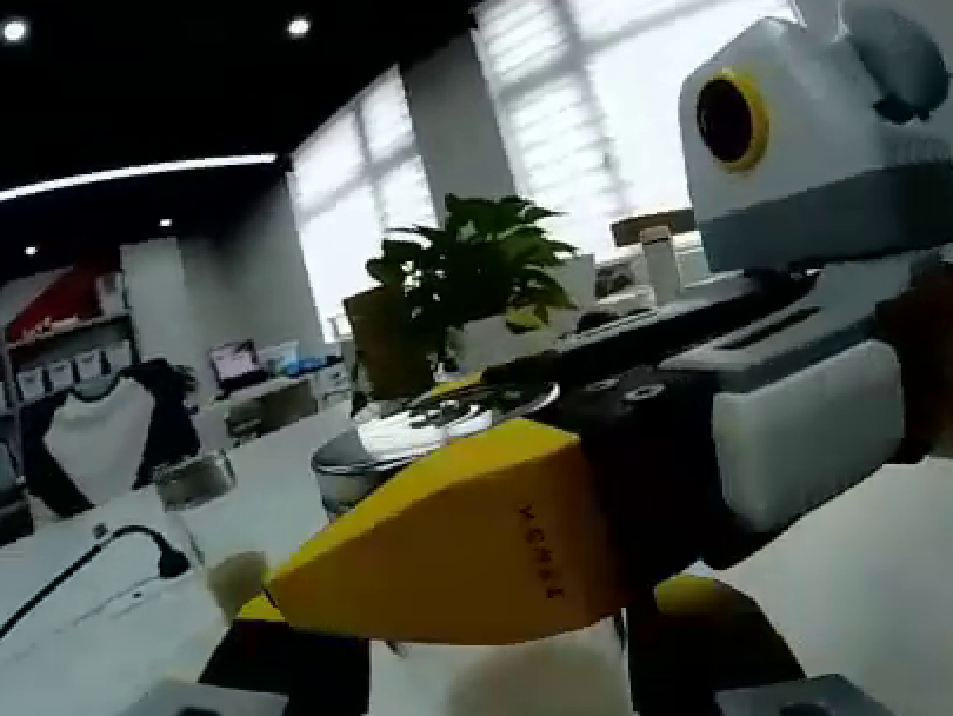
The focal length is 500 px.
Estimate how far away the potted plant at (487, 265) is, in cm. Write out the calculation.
True span: about 30.4 cm
Endpoints: (407, 315), (543, 231)
Span in pixels = sqrt((543 - 407)^2 + (315 - 231)^2) = 160 px
Distance from the camera = focal length * true span / span in pixels = 500 * 30.4 / 160 = 95.0 cm
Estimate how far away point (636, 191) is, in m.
2.281
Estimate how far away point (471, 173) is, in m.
2.791
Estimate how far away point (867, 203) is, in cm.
8.0
